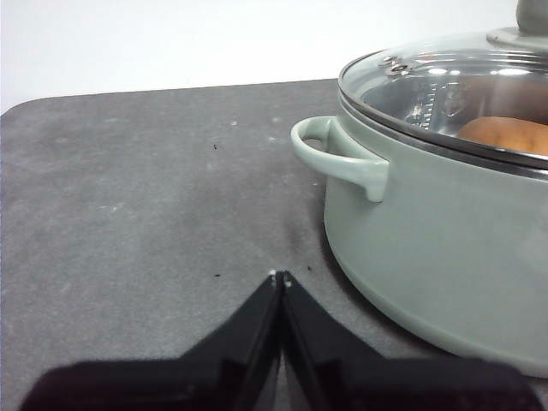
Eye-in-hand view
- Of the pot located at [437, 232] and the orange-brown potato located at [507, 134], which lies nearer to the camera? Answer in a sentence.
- The nearer to the camera, of the pot located at [437, 232] and the orange-brown potato located at [507, 134], is the pot.
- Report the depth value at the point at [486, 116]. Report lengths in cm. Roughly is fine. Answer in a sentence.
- The camera sees the point at [486, 116] at a depth of 33 cm.
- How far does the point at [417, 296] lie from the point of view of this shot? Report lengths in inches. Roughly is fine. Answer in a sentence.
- The point at [417, 296] appears at a camera distance of 9 in.
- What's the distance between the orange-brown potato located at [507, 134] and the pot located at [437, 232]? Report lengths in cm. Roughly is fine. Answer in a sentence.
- The distance separating the orange-brown potato located at [507, 134] and the pot located at [437, 232] is roughly 13 cm.
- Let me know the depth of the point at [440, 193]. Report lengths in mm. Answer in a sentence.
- The point at [440, 193] has a depth from the camera of 184 mm.
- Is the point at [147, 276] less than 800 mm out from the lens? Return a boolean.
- True
